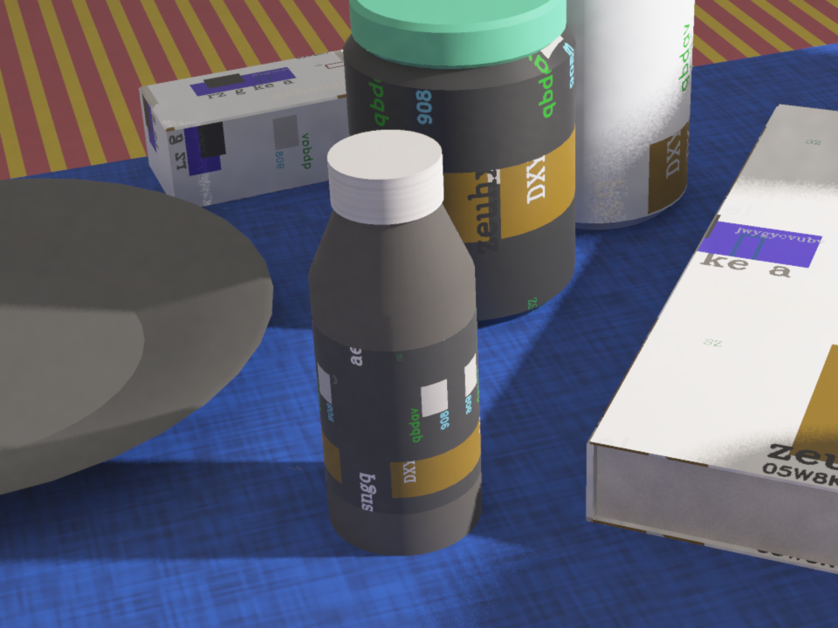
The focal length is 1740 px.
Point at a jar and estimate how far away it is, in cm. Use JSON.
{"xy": [483, 128], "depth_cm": 55.6}
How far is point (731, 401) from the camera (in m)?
0.504
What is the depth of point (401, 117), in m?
0.559
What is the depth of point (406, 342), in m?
0.458
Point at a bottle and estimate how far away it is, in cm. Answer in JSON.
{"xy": [395, 351], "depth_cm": 45.9}
